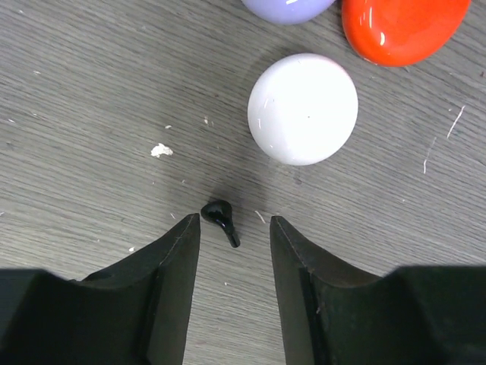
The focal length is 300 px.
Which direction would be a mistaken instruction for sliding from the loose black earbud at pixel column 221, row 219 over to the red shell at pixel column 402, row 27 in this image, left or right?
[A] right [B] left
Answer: B
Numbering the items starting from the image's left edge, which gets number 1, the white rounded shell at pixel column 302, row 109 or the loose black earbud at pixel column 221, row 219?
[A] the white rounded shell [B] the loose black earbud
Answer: B
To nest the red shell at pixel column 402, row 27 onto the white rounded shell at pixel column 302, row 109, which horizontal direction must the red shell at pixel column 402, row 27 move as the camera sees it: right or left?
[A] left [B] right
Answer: A
